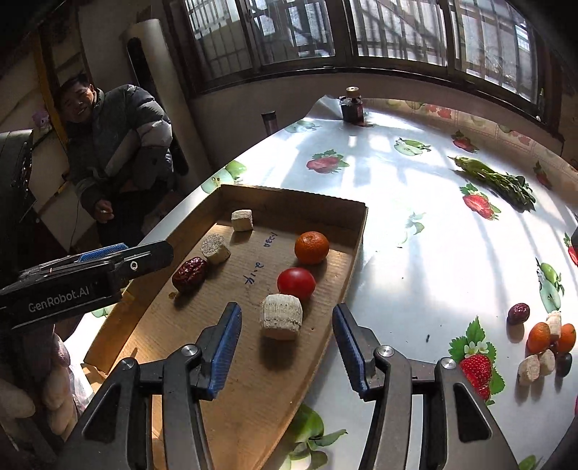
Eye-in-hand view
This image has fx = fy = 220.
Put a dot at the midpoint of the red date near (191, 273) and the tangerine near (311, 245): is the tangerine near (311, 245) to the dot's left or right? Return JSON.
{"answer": "right"}
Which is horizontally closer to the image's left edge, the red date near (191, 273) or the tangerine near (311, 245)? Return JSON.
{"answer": "the red date"}
